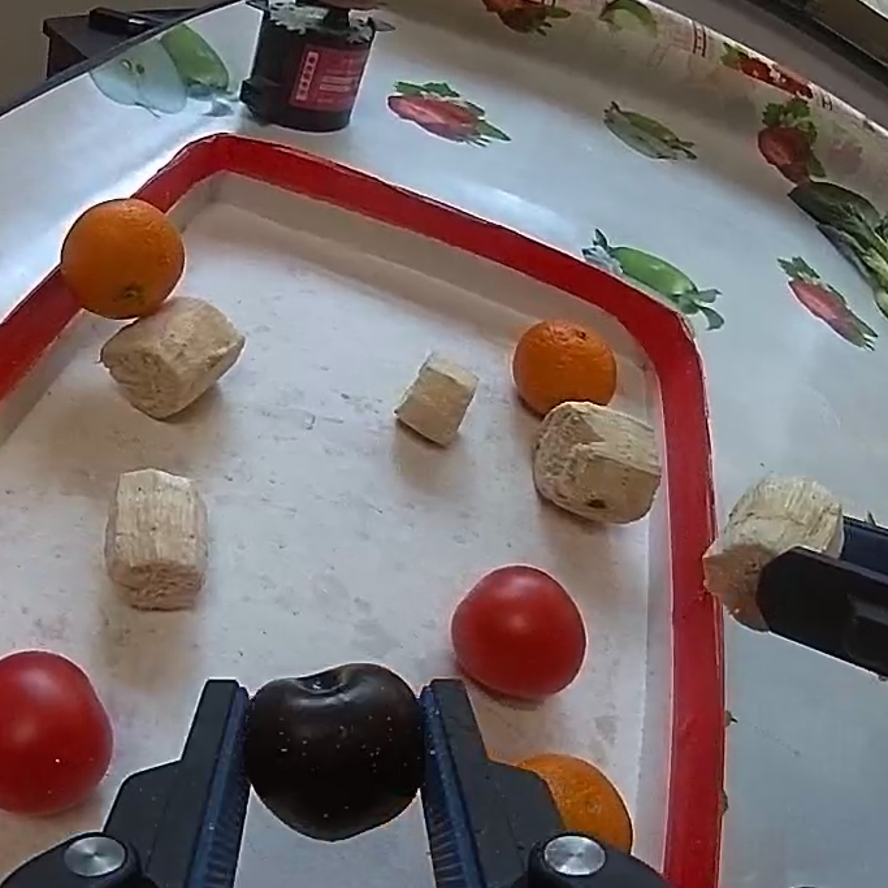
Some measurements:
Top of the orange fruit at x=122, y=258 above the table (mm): 52
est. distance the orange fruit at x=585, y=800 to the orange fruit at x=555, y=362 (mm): 149
